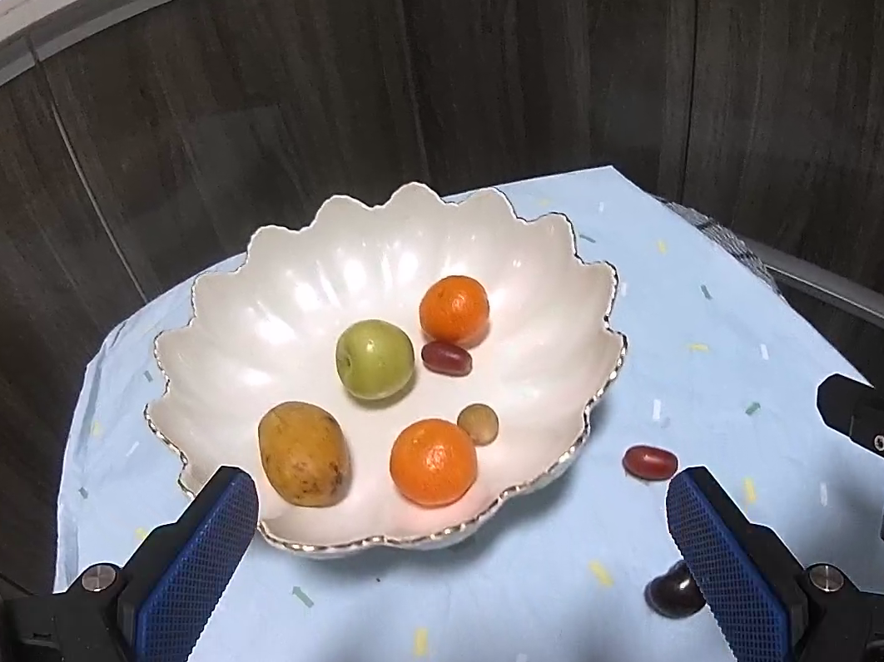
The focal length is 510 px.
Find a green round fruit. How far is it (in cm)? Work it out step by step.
Location: (373, 356)
Opposite edges: (374, 319), (374, 400)
Size in the image = 400 - 319 = 81 px
Physical size ≈ 4.8 cm
Depth = focal length · physical size / size in the image = 510 · 4.8 / 81 = 30.2 cm
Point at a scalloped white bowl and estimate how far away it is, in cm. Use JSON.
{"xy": [257, 341], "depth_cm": 34.4}
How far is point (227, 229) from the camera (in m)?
0.53
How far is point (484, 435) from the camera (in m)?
0.28
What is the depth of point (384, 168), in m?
0.68
